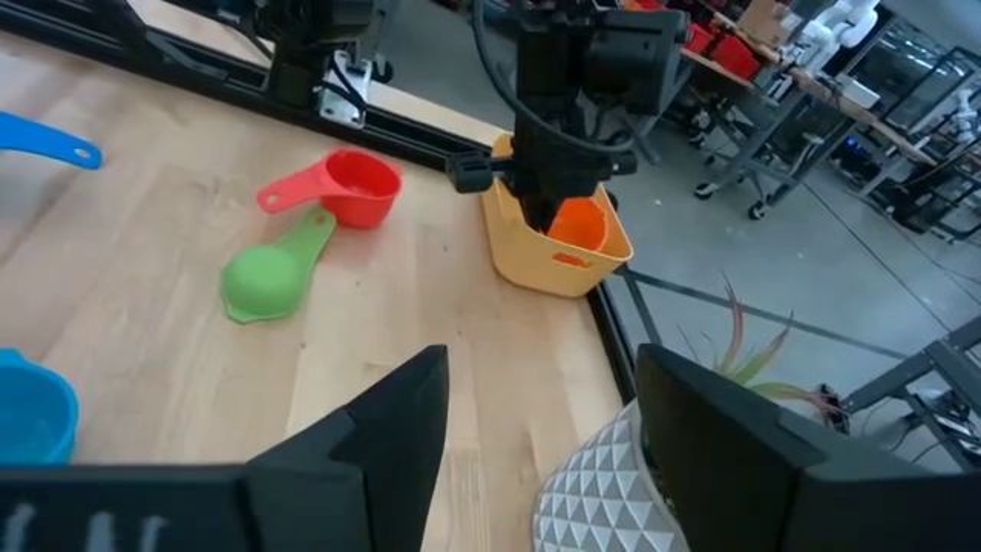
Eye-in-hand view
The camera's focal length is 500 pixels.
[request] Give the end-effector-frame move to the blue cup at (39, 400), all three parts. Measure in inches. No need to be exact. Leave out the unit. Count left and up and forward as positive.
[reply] [10, -4, 5]
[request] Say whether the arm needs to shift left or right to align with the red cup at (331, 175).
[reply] left
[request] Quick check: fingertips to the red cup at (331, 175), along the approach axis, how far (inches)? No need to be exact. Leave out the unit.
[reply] 15
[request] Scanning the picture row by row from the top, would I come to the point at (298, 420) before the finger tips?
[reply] no
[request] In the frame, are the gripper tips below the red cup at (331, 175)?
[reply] yes
